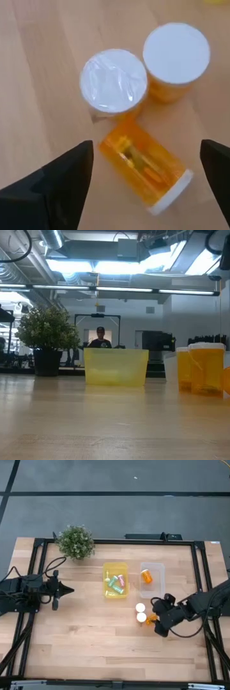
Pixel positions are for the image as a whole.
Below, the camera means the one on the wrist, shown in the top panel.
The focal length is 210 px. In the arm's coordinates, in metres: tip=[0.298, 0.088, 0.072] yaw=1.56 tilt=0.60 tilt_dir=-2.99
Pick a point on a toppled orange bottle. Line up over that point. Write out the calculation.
Toppled orange bottle: pixel (145, 164)
Where the gripper would land: (151, 154)
Gap right in the image ≈ -0.005 m
Gap up in the image ≈ -0.008 m
Image right, in the arm's axes = (cos(yaw), sin(yaw)) = (cos(1.56), sin(1.56)) = (0.011, 1.000)
Image up, in the arm's axes = (-sin(yaw), cos(yaw)) = (-1.000, 0.011)
Move = gap right × image right + gap up × image up = -0.005 × (0.011, 1.000) + (-0.008) × (-1.000, 0.011) = (0.008, -0.005) m
Target = tip + move = (0.298, 0.088) + (0.008, -0.005) = (0.306, 0.083) m
Distance to move = √(0.008² + (-0.005)²) = 0.009 m
Lined up before moving (within 0.02 m)? 0.009 < 0.02, so yes
